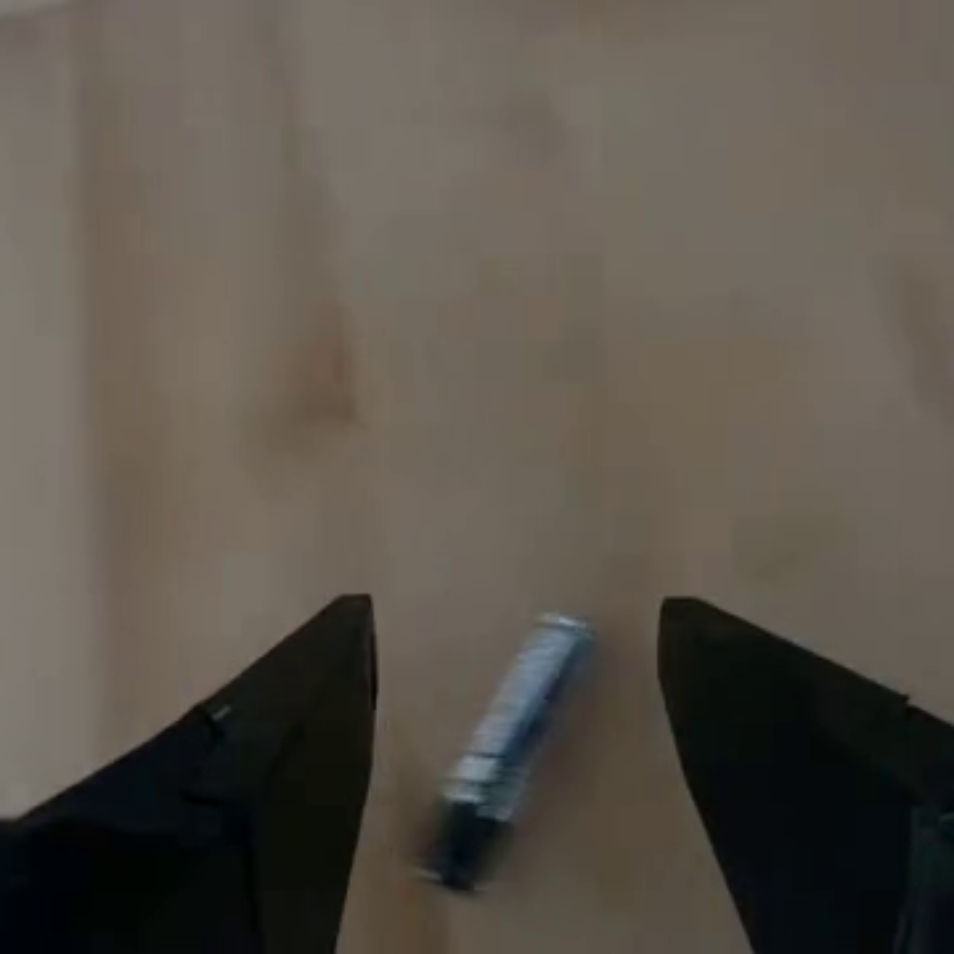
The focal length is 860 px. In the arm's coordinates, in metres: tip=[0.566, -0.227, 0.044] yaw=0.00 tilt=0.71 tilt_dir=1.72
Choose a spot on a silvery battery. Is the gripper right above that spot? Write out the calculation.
Silvery battery: pixel (494, 769)
Where the gripper would land: (524, 662)
Gap right in the picture ≈ -0.005 m
Gap up in the picture ≈ -0.016 m
Picture right, in the arm's axes = (cos(yaw), sin(yaw)) = (cos(0.00), sin(0.00)) = (1.000, 0.000)
Picture up, in the arm's axes = (-sin(yaw), cos(yaw)) = (0.000, 1.000)
Move = gap right · picture right + gap up · picture up = -0.005 · (1.000, 0.000) + (-0.016) · (0.000, 1.000) = (-0.005, -0.016) m
Goal = tip + move = (0.566, -0.227) + (-0.005, -0.016) = (0.561, -0.243) m
Distance to move = √((-0.005)² + (-0.016)²) = 0.017 m
Lined up (within 0.02 m)? 0.017 < 0.02, so yes
